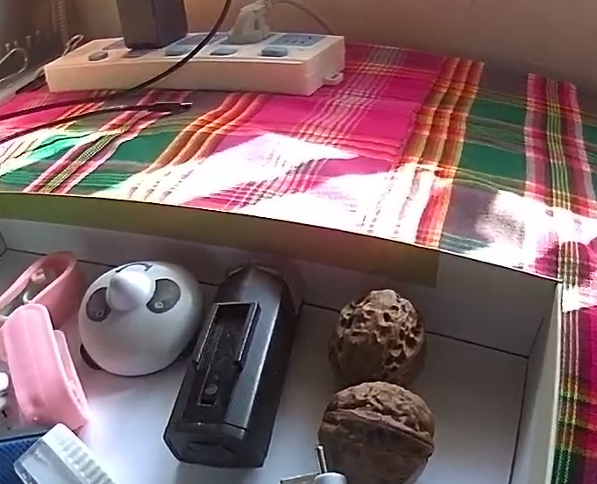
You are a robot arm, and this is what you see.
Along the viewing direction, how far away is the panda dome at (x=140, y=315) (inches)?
6.6 in
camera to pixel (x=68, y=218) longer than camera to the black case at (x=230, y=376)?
yep
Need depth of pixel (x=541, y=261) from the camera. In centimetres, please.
20.9 cm
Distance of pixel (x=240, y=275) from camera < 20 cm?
yep
